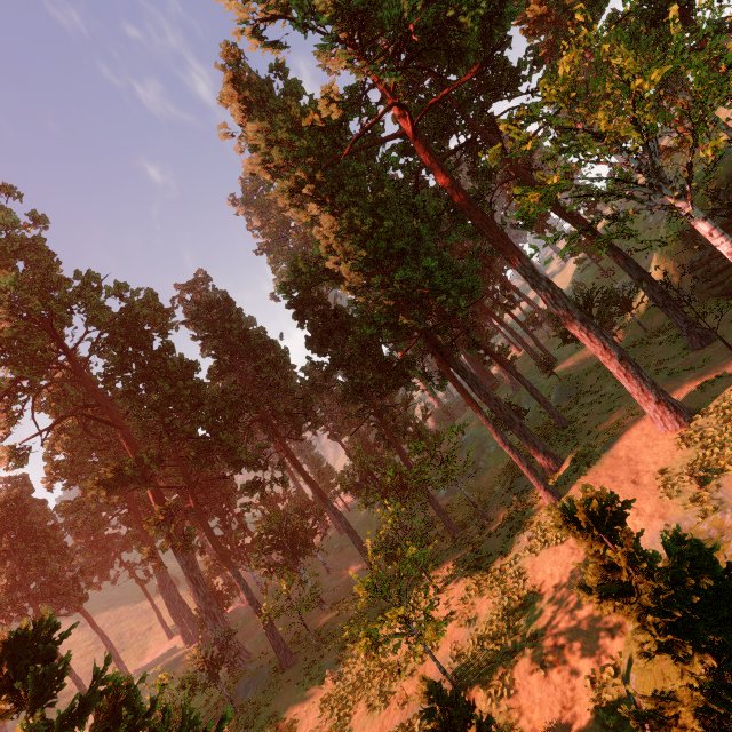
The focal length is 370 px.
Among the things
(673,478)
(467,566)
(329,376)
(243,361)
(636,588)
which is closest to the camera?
(636,588)

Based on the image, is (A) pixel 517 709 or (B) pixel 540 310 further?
(B) pixel 540 310

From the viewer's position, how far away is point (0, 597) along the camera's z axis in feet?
110

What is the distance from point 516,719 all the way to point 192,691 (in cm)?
2018

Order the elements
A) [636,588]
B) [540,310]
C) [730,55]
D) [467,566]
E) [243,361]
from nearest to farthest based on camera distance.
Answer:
[636,588], [730,55], [467,566], [243,361], [540,310]

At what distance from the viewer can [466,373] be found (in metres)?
23.8

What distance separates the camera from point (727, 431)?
14.4m

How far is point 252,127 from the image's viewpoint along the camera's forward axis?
1074 inches

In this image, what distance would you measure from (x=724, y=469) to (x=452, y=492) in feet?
92.0

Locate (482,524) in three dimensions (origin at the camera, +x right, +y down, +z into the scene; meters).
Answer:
(8.23, 11.23, 25.95)

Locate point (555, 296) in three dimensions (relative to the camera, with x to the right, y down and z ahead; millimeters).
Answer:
(9269, -3388, 17922)

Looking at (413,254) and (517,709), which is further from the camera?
(413,254)

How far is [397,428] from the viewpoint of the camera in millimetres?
33344

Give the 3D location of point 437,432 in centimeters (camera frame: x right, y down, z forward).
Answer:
(858, 803, 4391)

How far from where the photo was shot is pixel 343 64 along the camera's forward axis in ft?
63.7

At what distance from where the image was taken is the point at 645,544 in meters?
13.2

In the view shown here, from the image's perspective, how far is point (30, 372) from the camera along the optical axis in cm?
2878

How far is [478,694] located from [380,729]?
15.2 ft

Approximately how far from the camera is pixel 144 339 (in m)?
31.5

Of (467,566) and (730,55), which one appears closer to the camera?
(730,55)

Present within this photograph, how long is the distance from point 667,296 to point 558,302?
811cm

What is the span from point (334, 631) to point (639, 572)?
25369 millimetres

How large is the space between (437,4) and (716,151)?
548 inches
